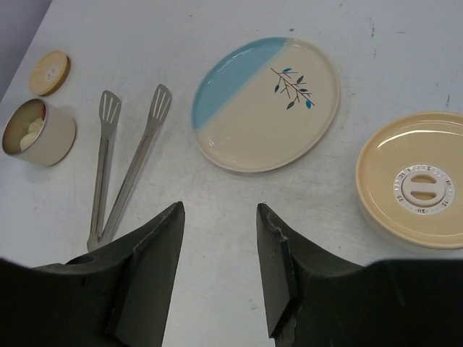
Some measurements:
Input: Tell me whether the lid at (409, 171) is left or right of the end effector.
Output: right
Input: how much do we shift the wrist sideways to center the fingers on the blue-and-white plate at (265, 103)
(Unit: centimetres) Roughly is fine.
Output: right by 5
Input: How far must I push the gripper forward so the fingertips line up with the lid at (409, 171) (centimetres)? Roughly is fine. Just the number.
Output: 7
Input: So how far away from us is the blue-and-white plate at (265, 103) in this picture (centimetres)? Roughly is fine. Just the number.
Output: 39
